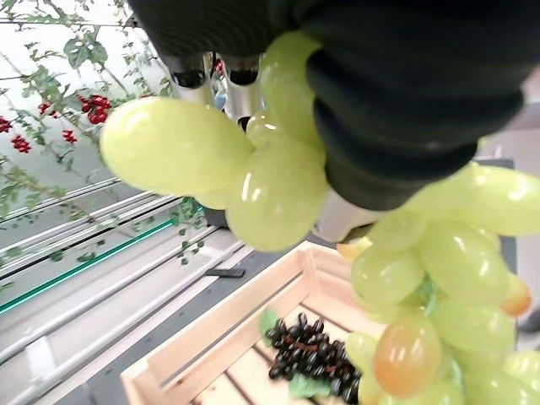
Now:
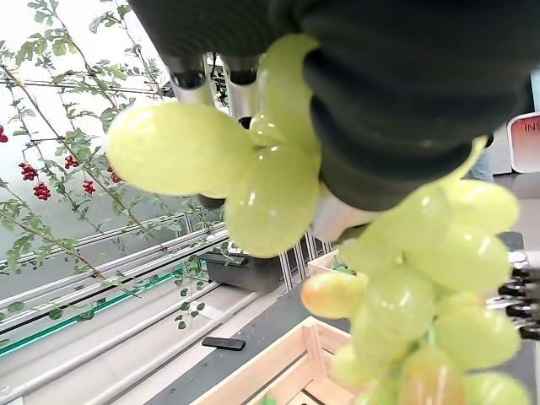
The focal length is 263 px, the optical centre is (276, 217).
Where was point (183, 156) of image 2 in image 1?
moved
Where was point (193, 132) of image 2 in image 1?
moved
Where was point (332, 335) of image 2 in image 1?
[328, 256]
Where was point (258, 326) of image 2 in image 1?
[257, 256]
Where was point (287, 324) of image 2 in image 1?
[284, 252]
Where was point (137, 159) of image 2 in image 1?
moved
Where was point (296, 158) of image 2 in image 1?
moved
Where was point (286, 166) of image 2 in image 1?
moved
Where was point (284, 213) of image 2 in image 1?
moved
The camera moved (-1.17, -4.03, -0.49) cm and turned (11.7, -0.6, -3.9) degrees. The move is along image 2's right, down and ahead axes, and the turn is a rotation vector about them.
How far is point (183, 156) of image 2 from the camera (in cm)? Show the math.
Match in image 1: it moved, so can't triangulate
Depth ~ 7.1 cm
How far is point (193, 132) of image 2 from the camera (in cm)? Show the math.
Match in image 1: it moved, so can't triangulate
Depth ~ 7.1 cm
